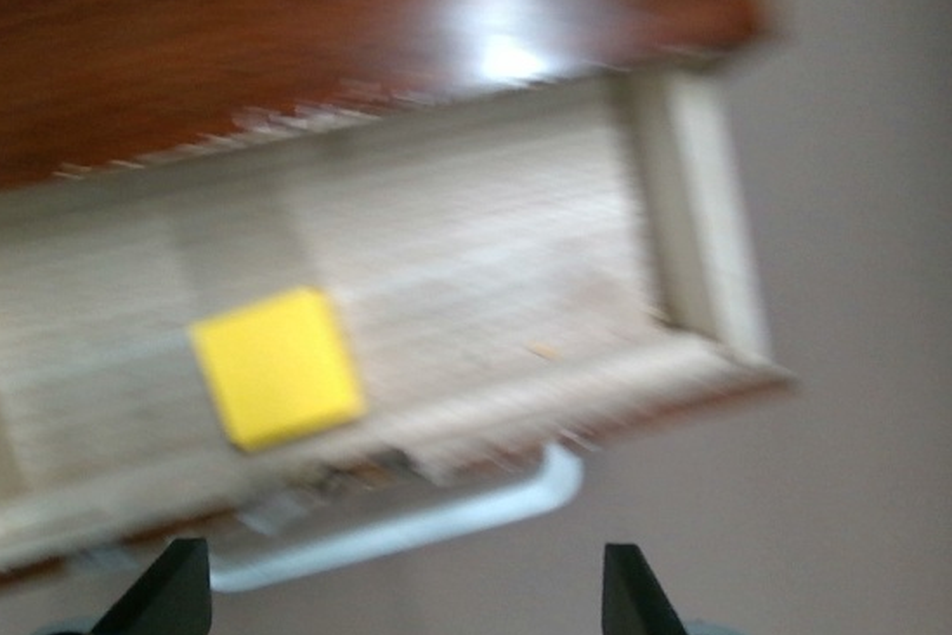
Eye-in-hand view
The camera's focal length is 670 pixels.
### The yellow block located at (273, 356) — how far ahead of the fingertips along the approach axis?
Roughly 9.3 cm.

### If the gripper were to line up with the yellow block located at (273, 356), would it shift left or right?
Left.

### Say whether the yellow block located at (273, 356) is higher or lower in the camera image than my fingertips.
Higher.

